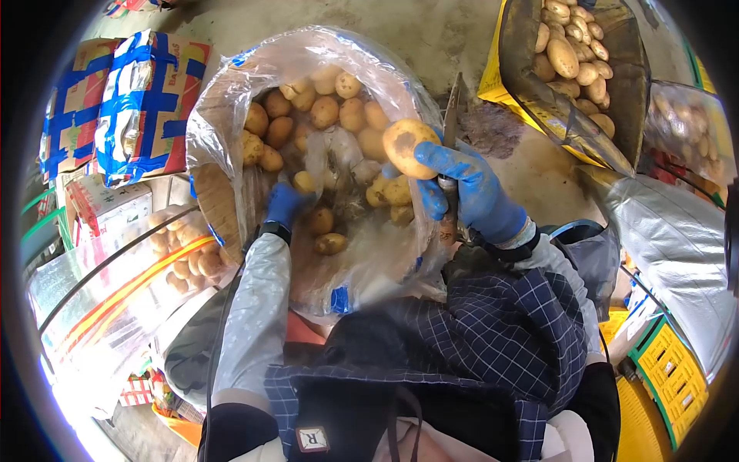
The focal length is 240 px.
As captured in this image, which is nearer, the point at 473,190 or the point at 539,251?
the point at 473,190

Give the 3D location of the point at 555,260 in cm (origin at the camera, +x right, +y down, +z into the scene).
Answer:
(22.1, 2.9, 24.3)

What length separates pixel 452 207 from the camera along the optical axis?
26.6cm

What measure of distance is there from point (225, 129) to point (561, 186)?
85.2cm

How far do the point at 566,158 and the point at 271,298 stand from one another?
2.495 ft

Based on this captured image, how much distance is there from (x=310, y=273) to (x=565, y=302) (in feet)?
1.50

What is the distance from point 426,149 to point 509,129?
0.42 meters

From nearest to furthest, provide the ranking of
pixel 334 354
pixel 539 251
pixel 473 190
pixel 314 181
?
pixel 473 190
pixel 539 251
pixel 334 354
pixel 314 181

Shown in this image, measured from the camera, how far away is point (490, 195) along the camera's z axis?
0.21m

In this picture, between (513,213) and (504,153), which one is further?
(504,153)

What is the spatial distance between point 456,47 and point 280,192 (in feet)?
1.76

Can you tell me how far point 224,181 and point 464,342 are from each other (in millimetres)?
482

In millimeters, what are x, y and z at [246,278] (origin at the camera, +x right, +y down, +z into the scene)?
(-204, 61, 311)

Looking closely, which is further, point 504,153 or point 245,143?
point 504,153

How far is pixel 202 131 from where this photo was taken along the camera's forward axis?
0.950 ft

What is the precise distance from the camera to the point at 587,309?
211 mm

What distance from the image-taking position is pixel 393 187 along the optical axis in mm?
464

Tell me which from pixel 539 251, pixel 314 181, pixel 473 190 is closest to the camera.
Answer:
pixel 473 190

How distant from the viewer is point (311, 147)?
48.2cm

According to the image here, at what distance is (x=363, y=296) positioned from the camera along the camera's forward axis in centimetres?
36.6

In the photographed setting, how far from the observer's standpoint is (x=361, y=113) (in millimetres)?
461

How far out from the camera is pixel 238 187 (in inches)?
15.99

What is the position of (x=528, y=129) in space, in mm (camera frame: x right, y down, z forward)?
(370, -276, 475)
